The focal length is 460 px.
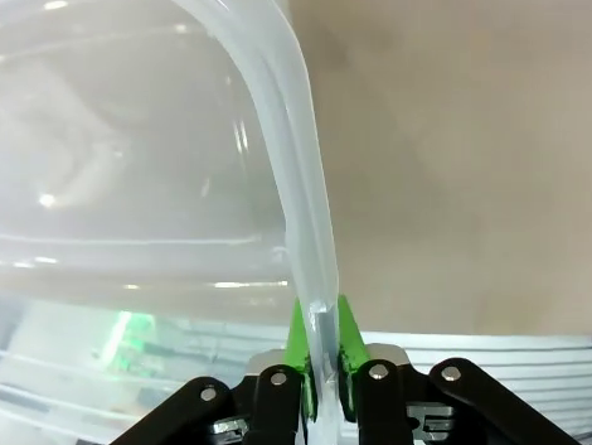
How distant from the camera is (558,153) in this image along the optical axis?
177 millimetres

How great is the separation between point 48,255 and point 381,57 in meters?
0.225

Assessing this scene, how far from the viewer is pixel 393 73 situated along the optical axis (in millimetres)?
170

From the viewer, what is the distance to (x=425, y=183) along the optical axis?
0.652 feet

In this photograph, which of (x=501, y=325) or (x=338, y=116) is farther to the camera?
(x=501, y=325)

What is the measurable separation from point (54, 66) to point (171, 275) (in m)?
0.128

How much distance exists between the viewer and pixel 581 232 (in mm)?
200

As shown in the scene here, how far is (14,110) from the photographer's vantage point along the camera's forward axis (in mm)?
193

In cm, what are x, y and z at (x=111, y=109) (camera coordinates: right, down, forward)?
(-8.1, -4.9, 18.6)

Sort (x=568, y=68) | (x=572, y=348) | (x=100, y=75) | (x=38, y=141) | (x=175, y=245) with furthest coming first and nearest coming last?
(x=572, y=348) → (x=175, y=245) → (x=38, y=141) → (x=100, y=75) → (x=568, y=68)

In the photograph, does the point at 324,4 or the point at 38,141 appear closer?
the point at 324,4

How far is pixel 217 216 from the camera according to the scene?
217 mm

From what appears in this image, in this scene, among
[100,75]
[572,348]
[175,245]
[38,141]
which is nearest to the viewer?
[100,75]

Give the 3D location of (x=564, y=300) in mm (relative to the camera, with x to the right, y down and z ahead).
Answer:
(154, 45, 230)

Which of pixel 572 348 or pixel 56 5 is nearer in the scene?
pixel 56 5

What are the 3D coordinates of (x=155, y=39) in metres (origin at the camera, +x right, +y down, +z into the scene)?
(-0.055, -0.071, 0.164)

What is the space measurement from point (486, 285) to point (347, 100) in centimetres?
12.7

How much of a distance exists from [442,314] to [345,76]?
0.148 m

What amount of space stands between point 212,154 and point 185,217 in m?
0.042

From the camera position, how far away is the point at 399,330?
26.4 cm

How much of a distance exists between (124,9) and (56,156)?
0.290 feet

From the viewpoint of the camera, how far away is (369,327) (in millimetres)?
264

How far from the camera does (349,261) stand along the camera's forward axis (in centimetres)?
23.5
